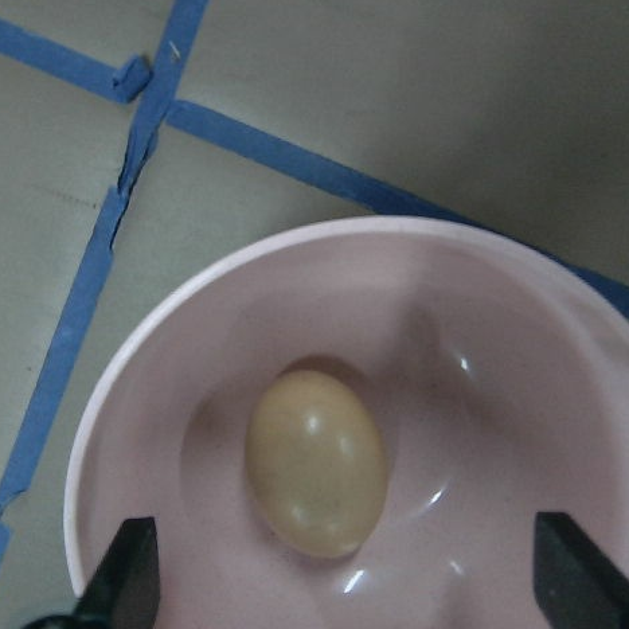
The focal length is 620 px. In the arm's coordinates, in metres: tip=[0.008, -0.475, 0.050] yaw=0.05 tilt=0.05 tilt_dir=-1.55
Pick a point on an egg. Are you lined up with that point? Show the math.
Egg: at (313, 448)
Spot straight below the gripper: (335, 494)
Gap right in the picture ≈ -0.006 m
Gap up in the picture ≈ 0.013 m
Picture right, in the arm's axes = (cos(yaw), sin(yaw)) = (cos(0.05), sin(0.05)) = (0.999, 0.050)
Picture up, in the arm's axes = (-sin(yaw), cos(yaw)) = (-0.050, 0.999)
Move = gap right × picture right + gap up × picture up = -0.006 × (0.999, 0.050) + 0.013 × (-0.050, 0.999) = (-0.007, 0.013) m
Goal = tip + move = (0.008, -0.475) + (-0.007, 0.013) = (0.001, -0.462) m
Distance to move = √((-0.007)² + 0.013²) = 0.015 m
Lined up (within 0.02 m)? 0.015 < 0.02, so yes
